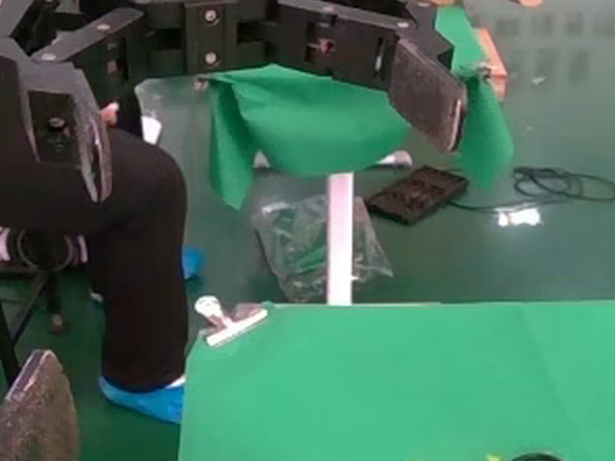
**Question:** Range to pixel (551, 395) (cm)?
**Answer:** 81.6

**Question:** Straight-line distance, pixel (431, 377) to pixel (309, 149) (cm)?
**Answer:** 103.3

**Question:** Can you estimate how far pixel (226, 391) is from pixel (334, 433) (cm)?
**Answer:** 11.1

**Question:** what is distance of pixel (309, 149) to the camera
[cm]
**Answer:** 182.6

